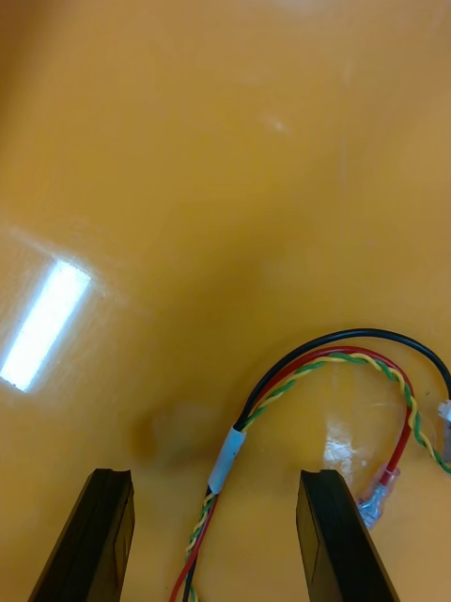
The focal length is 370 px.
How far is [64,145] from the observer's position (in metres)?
0.080

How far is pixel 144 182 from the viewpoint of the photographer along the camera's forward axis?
82 mm

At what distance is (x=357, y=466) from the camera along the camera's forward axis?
108 millimetres

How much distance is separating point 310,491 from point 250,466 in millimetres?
23

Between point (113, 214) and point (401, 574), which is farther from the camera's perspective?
point (401, 574)

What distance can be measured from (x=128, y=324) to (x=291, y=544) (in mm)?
92

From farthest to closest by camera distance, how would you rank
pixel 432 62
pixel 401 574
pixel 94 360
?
pixel 401 574, pixel 94 360, pixel 432 62

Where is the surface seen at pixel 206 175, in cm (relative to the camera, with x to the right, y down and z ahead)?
(-0.2, -2.7, 8.1)

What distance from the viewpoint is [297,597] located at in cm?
13.2

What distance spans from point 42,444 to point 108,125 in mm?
93

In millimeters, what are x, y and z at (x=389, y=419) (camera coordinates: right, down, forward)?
(47, 33, 101)

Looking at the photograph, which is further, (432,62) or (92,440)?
(92,440)

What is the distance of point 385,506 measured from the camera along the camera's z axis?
11.3cm

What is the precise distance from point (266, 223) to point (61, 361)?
0.066 metres

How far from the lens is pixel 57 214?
86mm

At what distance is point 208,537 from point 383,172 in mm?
122

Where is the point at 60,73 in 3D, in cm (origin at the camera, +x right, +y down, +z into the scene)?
(-3.2, -4.7, 7.5)

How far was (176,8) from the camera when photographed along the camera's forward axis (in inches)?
2.76

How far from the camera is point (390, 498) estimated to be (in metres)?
0.112

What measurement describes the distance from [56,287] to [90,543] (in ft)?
0.190

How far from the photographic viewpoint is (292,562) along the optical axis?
12.5 cm

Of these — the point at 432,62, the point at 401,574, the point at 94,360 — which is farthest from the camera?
the point at 401,574

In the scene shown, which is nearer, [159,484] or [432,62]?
[432,62]
